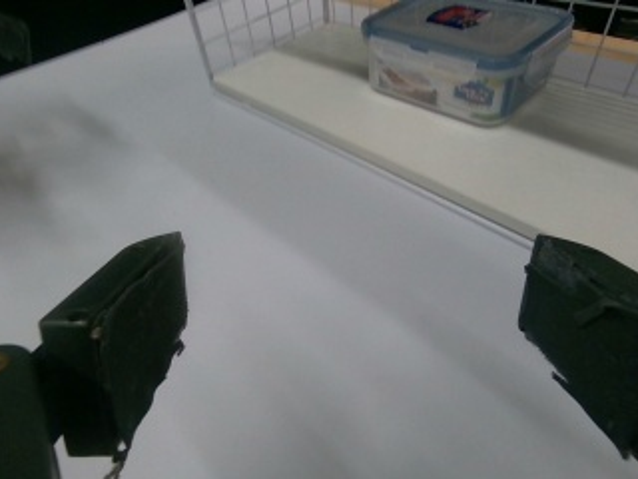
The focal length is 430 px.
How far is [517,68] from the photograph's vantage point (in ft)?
0.839

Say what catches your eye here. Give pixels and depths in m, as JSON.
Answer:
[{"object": "plastic box", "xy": [467, 58], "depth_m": 0.261}]

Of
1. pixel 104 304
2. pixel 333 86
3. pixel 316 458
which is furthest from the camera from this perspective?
pixel 333 86

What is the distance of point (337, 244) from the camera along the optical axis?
0.251 metres

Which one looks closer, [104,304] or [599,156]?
[104,304]

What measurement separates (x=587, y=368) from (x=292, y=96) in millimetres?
316

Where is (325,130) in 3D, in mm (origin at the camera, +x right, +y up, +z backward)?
(5, 78, -312)

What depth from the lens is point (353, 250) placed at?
24.6cm

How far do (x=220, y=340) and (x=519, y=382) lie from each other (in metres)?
0.137

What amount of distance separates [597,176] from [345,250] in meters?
0.148

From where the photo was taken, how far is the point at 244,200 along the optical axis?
0.287m

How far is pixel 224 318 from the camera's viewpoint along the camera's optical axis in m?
0.221

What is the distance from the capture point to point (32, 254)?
270 mm

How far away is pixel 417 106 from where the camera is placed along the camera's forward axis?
31.9cm

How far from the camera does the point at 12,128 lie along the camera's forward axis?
0.396m

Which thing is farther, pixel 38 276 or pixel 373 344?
pixel 38 276

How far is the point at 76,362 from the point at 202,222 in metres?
0.220

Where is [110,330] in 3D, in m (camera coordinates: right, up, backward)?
(-0.030, -0.013, -0.063)
